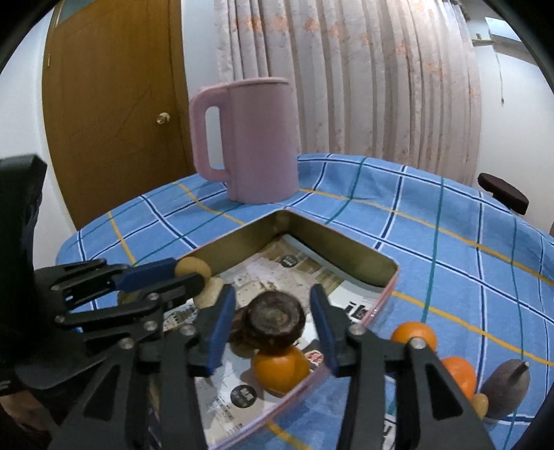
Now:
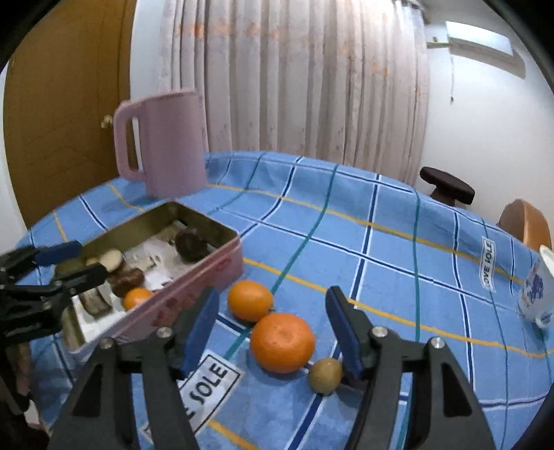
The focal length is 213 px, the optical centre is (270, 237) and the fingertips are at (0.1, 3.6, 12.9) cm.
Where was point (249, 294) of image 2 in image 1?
[421, 335]
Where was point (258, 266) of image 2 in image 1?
[399, 297]
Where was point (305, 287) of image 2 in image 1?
[446, 319]
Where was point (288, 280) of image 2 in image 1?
[430, 312]
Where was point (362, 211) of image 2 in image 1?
[470, 231]
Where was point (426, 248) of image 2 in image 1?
[523, 274]
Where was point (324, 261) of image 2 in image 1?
[453, 288]
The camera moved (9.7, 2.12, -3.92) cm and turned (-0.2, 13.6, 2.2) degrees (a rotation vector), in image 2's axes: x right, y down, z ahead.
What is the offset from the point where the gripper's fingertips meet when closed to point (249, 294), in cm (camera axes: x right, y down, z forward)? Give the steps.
Match in image 1: (421, 335)
Lens distortion: too large to triangulate
Estimated depth ≈ 16.7 cm
Right of the camera ≈ -1.7 cm
Down from the camera ≈ 4.7 cm
Offset = (right, down, depth) - fingertips = (-1.7, 4.7, 16.7) - (0.1, 3.6, 12.9) = (-1.8, 1.1, 3.8) cm
Would the fingertips close on that exact spot? no
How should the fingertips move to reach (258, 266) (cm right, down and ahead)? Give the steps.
Match in image 1: (399, 297)
Lens distortion: too large to triangulate
Estimated depth ≈ 23.4 cm
Right of the camera = (x - centre x) × depth / focal length = (258 - 270) × 23.4 / 213 = -1.3 cm
Down from the camera = (y - centre y) × depth / focal length = (266 - 237) × 23.4 / 213 = 3.2 cm
Offset = (right, down, depth) - fingertips = (-1.3, 3.2, 23.4) - (0.1, 3.6, 12.9) = (-1.4, -0.4, 10.5) cm
Would the fingertips close on that exact spot? no
